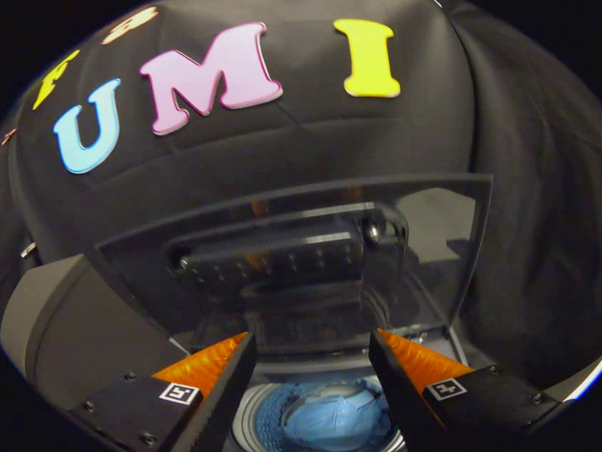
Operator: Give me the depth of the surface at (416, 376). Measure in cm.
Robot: I'd estimate 7.2 cm.
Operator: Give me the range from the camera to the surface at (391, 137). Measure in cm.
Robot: 54.5 cm.
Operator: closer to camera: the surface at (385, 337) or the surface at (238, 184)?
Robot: That would be the surface at (385, 337).
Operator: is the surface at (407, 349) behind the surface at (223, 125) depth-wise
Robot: no
